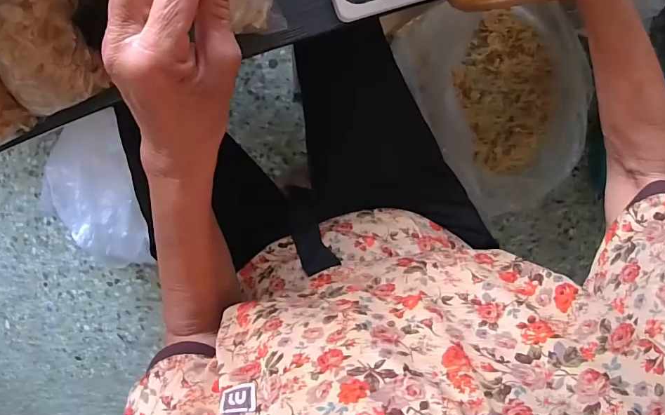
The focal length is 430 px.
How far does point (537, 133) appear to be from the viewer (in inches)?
36.47

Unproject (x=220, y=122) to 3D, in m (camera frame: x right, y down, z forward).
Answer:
(-0.064, -0.047, 0.238)

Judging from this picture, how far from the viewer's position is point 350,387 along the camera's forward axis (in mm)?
214

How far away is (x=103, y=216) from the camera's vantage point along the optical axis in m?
0.788

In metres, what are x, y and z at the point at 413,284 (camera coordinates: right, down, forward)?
(0.060, 0.058, 0.314)

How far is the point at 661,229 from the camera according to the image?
0.769ft

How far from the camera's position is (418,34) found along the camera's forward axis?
0.662 metres

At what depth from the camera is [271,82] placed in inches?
34.10

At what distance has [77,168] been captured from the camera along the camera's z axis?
0.754 metres

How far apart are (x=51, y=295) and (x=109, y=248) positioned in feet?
1.172

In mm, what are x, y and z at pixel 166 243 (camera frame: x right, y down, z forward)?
(-122, 30, 305)

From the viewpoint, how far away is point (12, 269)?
3.101 ft

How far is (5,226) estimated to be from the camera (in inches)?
35.65
